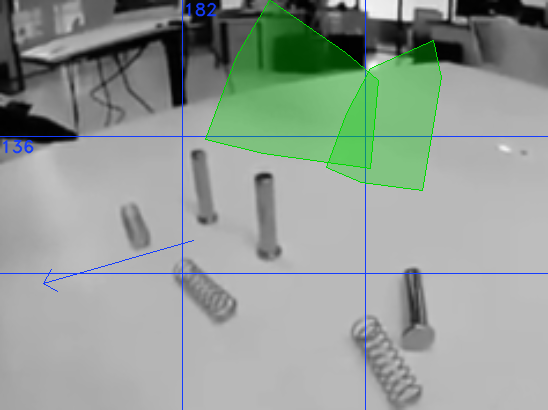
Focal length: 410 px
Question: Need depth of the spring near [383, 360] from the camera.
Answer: I'd estimate 194 millimeters.

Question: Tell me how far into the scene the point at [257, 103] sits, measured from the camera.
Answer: Around 681 millimeters.

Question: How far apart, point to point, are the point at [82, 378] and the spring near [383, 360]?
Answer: Best guess: 162 millimeters.

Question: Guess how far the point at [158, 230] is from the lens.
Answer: It's about 332 millimeters away.

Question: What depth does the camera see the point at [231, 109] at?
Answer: 662 millimeters or so.

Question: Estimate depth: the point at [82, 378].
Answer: I'd estimate 194 millimeters.

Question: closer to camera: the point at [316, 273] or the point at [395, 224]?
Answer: I'd say the point at [316, 273].

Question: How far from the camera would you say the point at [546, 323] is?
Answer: Its depth is about 204 millimeters.

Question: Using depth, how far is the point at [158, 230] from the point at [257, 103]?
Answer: Approximately 403 millimeters.

